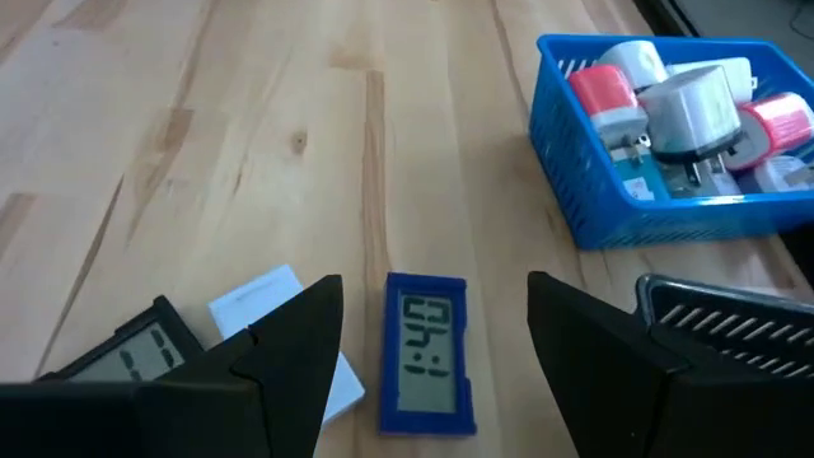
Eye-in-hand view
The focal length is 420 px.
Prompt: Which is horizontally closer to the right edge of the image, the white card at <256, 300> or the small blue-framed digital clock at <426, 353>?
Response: the small blue-framed digital clock

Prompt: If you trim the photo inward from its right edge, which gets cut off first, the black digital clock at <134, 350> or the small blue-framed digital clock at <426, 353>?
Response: the small blue-framed digital clock

